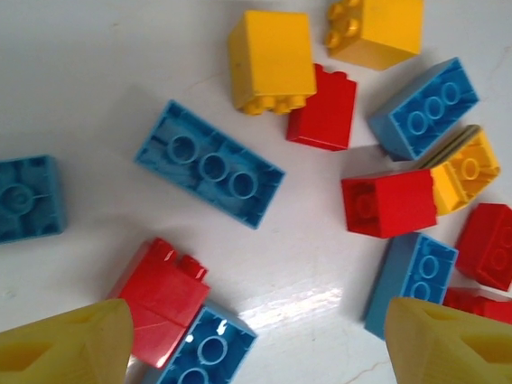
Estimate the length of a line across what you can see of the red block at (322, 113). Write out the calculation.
True size ≈ 4.0 cm
Edge pixels: (315, 146), (331, 73)
Size in the image = √((331 − 315)² + (146 − 73)²) = 75 px
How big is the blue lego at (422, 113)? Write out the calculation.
True size ≈ 6.7 cm
Edge pixels: (384, 146), (466, 76)
Size in the image = √((466 − 384)² + (146 − 76)²) = 108 px
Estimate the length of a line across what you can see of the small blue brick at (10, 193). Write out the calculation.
True size ≈ 3.1 cm
Edge pixels: (6, 160), (17, 241)
Size in the image = √((17 − 6)² + (241 − 160)²) = 82 px
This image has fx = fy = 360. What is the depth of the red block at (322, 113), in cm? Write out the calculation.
Distance = focal length × true size / size in the image = 360 × 4.0 / 75 = 19.2 cm
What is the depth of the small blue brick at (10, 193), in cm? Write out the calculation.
Distance = focal length × true size / size in the image = 360 × 3.1 / 82 = 13.6 cm
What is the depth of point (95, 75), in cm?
16.4
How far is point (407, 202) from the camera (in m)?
0.187
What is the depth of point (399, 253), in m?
0.208
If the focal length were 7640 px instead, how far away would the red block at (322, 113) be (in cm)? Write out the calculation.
Distance = focal length × true size / size in the image = 7640 × 4.0 / 75 = 407.5 cm
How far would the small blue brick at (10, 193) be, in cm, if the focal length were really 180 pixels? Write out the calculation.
Distance = focal length × true size / size in the image = 180 × 3.1 / 82 = 6.8 cm
